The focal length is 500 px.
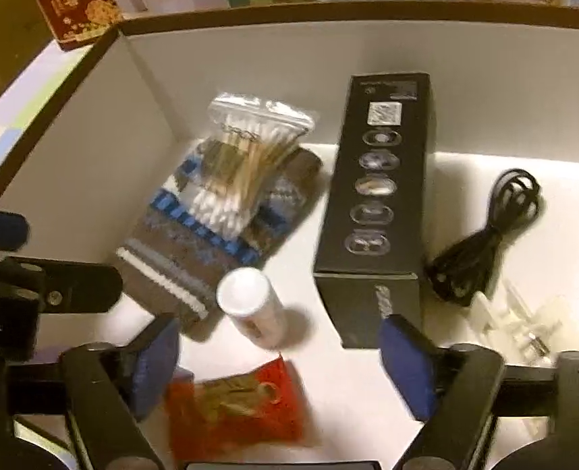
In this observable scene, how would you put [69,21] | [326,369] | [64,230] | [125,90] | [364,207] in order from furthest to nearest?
[69,21], [125,90], [64,230], [326,369], [364,207]

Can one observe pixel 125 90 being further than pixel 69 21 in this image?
No

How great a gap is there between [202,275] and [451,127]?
0.176m

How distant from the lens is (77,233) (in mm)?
302

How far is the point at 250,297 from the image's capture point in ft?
0.796

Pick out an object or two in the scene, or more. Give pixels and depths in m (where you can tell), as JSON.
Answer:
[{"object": "red snack packet", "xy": [237, 407], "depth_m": 0.233}, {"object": "small white-capped bottle", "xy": [251, 299], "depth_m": 0.242}, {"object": "coiled black cable", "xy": [490, 235]}]

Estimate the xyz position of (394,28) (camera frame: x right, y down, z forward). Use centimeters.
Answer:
(5.7, -11.0, 25.1)

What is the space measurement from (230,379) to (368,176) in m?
0.119

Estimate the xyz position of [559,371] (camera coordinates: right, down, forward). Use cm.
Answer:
(5.0, 2.6, 8.2)

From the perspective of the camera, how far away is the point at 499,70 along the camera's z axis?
25.1 cm

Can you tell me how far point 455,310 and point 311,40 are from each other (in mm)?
171

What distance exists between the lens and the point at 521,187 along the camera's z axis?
0.272 meters

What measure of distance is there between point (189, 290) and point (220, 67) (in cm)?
14.5

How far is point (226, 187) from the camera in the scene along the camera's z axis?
0.289m

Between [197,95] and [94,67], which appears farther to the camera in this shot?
[197,95]

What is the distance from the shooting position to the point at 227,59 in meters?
0.306

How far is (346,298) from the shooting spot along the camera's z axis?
8.54 inches

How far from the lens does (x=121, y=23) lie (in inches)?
11.98
